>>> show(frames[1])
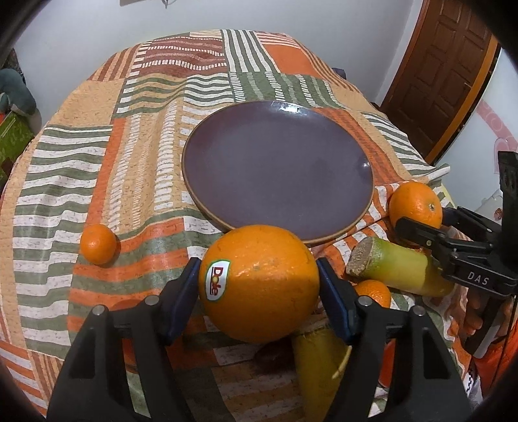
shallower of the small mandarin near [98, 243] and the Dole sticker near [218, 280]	the Dole sticker
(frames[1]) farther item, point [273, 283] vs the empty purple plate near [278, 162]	the empty purple plate near [278, 162]
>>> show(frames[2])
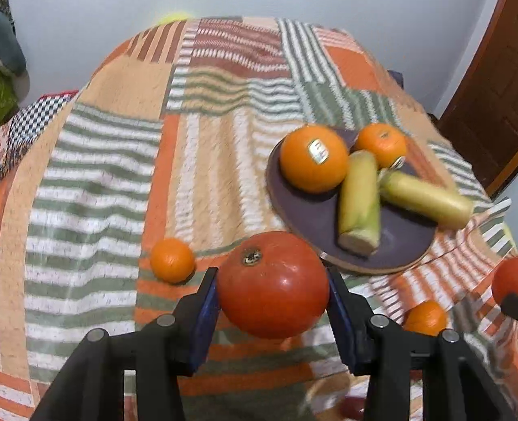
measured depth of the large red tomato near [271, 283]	9 centimetres
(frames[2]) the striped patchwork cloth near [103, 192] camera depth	21 centimetres
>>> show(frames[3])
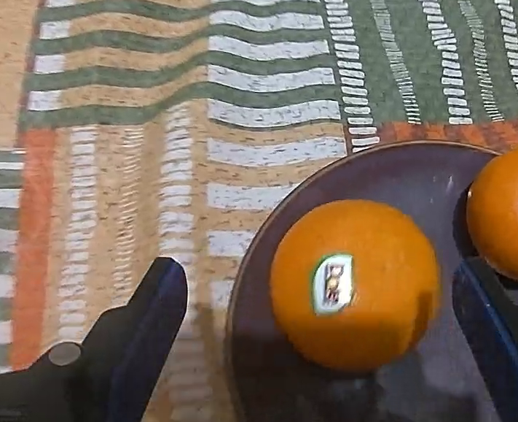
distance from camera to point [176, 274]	11 centimetres
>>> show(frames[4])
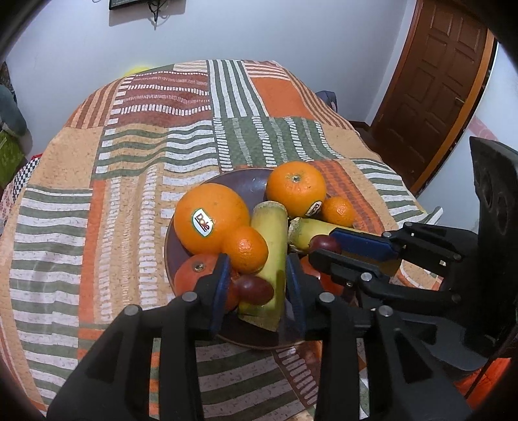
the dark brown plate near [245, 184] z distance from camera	23 centimetres
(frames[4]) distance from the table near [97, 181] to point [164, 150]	11 centimetres
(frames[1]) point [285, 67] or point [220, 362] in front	point [220, 362]
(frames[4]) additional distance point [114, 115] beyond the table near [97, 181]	4 centimetres
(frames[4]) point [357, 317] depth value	7 centimetres
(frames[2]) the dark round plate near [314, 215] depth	23 centimetres
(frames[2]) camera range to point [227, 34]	38 centimetres
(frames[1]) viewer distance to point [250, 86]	30 centimetres
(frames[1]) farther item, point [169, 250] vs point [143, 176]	point [143, 176]
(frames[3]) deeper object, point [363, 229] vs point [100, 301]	point [100, 301]
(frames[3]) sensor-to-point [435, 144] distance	22 centimetres
